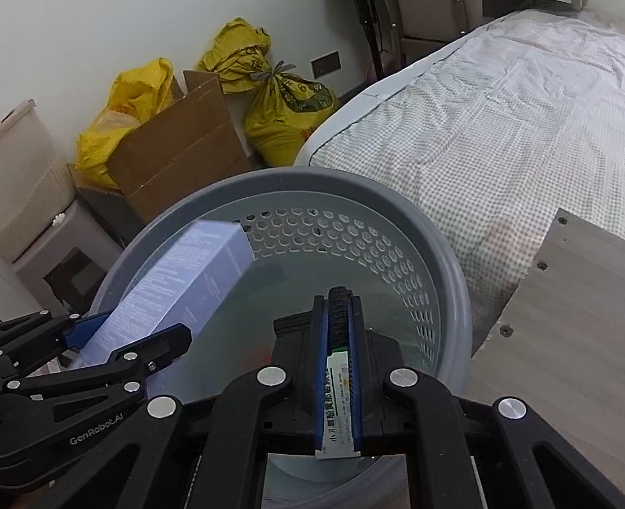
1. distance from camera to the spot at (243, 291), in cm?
Roughly 35.6 centimeters.
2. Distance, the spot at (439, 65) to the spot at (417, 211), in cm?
approx 55.9 centimeters
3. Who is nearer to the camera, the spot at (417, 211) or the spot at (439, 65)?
The spot at (417, 211), it seems.
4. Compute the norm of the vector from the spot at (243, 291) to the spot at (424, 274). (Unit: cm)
roughly 20.3 centimeters
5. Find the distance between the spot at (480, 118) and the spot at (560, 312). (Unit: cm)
39.0 centimeters
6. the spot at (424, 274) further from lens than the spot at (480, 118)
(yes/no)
No.
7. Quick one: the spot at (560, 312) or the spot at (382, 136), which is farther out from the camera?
The spot at (382, 136) sits farther back.
